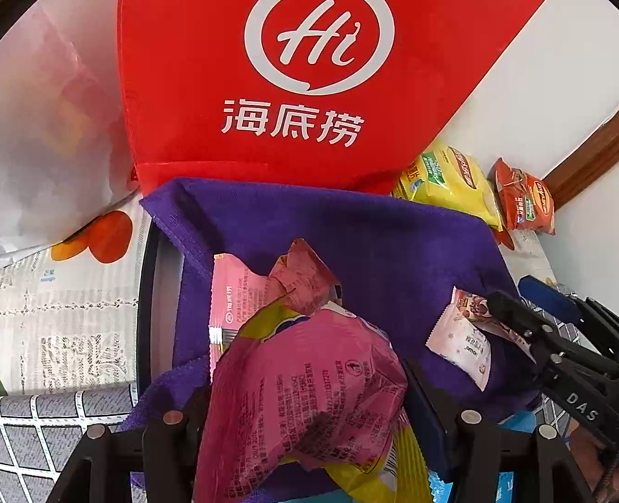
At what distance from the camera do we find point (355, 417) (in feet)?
0.266

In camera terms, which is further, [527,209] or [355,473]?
[527,209]

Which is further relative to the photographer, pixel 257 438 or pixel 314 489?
pixel 314 489

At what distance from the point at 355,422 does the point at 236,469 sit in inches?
1.68

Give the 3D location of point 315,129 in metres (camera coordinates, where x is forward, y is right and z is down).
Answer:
(0.185, 0.003, -0.086)

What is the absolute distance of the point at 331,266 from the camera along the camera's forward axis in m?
0.228

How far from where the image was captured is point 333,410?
0.237ft

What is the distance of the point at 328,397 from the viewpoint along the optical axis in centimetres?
7.3

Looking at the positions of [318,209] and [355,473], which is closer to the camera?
[355,473]

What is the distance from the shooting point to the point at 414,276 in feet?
0.815

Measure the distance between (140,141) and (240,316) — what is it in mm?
138

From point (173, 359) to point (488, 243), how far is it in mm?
323

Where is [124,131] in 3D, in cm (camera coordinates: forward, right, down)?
(18.3, -15.3, -10.5)

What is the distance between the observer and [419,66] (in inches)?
5.67

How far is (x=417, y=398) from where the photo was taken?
81mm

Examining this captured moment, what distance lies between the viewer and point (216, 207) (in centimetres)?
20.8

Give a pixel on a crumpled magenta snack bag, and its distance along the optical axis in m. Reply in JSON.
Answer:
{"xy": [303, 396], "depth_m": 0.075}

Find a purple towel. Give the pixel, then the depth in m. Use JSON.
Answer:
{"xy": [371, 244], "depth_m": 0.251}

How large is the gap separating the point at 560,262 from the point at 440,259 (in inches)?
17.79
